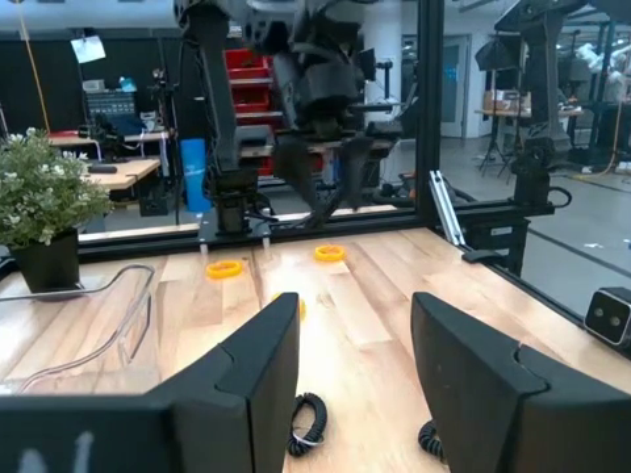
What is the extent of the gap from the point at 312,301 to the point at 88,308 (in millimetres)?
294

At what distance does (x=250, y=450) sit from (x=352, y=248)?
2.207ft

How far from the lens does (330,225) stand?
2.640 ft

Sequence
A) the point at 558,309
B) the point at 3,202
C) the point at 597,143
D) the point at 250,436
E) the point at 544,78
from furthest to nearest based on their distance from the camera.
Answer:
the point at 597,143
the point at 544,78
the point at 3,202
the point at 558,309
the point at 250,436

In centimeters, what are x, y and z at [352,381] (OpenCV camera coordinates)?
(3.5, 13.4, 39.0)

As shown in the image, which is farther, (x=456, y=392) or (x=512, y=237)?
(x=512, y=237)

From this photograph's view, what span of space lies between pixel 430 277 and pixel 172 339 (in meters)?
0.350

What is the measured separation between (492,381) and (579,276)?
2.786 m

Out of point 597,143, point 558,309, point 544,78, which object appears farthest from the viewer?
point 597,143

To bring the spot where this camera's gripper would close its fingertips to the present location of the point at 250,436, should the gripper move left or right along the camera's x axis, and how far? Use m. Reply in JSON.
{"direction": "left", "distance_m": 0.020}

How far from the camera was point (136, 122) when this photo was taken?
393.9 cm

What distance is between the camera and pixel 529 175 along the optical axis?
834 mm

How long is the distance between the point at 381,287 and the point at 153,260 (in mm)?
394

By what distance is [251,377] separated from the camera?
6.5cm

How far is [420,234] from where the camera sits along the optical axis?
78.7 cm

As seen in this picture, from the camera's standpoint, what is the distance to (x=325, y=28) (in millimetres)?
421

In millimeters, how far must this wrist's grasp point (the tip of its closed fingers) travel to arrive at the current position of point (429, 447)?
250

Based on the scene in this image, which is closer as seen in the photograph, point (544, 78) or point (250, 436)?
point (250, 436)

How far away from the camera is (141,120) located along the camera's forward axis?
3.955m

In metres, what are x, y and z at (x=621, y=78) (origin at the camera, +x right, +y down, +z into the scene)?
(2.796, -1.448, 3.840)

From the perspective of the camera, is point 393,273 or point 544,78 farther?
point 544,78

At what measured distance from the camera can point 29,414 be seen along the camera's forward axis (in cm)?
3.5

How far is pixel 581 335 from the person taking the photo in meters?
0.443

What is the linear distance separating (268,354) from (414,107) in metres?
0.764

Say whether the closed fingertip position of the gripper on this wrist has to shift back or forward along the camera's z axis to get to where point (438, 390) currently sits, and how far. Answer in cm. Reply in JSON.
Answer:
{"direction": "back", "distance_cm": 2.2}

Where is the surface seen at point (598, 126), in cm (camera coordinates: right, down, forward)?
(270.1, -104.5, 400.5)

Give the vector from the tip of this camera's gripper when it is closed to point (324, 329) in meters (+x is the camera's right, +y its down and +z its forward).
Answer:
(-0.001, 0.085, 0.375)
